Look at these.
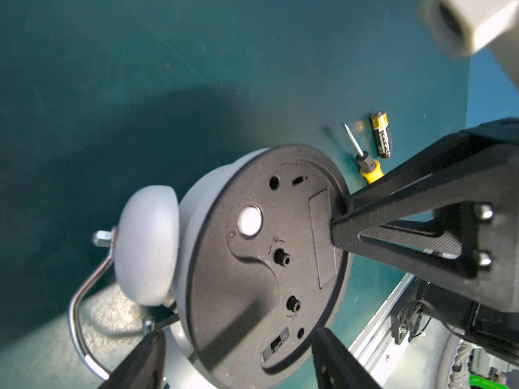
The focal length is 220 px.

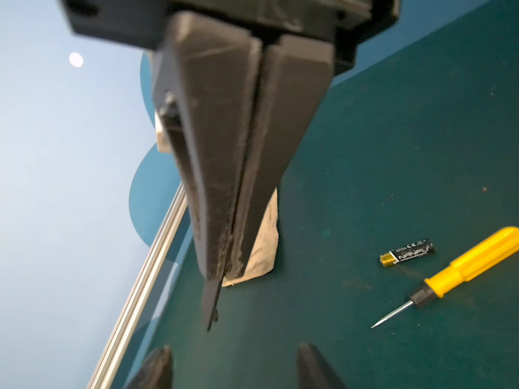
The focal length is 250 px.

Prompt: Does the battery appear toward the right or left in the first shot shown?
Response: right

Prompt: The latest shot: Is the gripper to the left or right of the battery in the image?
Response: left

